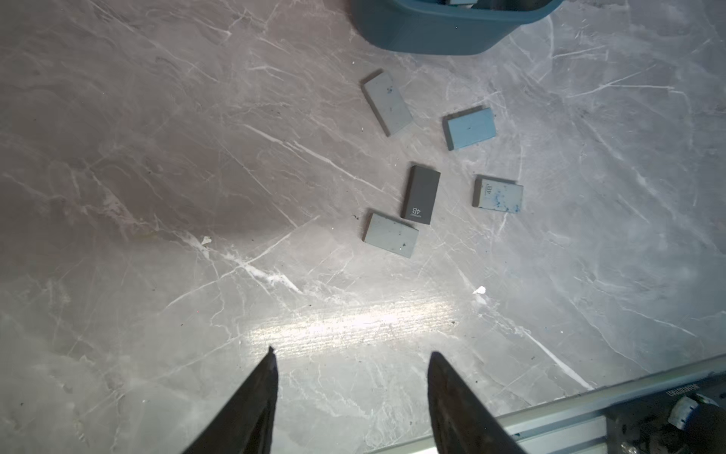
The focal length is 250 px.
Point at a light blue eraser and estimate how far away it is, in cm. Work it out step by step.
Location: (470, 128)
Edge pixels: (444, 134), (494, 123)
Size in pixels = √((494 − 444)² + (134 − 123)²) = 51 px
Actual size ≈ 4.8 cm
Depth = focal length × actual size / size in pixels = 250 × 4.8 / 51 = 23.5 cm
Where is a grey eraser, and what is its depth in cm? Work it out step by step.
Location: (384, 98)
Edge pixels: (373, 110), (400, 96)
Size in pixels = √((400 − 373)² + (110 − 96)²) = 30 px
Actual size ≈ 2.6 cm
Depth = focal length × actual size / size in pixels = 250 × 2.6 / 30 = 21.7 cm
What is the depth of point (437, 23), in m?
0.170
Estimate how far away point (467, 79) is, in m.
0.235
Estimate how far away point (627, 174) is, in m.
0.271
